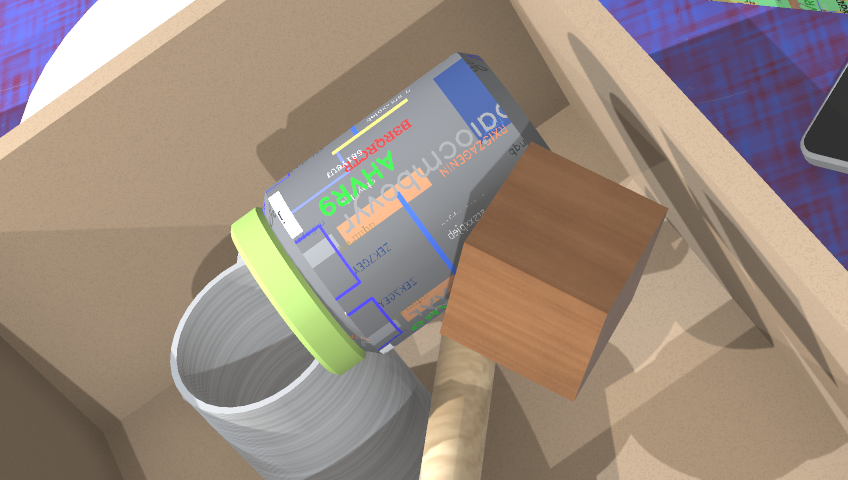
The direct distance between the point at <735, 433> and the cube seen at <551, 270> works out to 18 cm.
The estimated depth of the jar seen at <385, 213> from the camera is 70 cm.
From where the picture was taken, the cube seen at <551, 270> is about 64 cm away.
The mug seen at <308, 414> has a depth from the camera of 78 cm.
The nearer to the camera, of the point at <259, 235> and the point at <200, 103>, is the point at <259, 235>.
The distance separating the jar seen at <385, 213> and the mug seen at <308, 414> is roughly 11 cm.
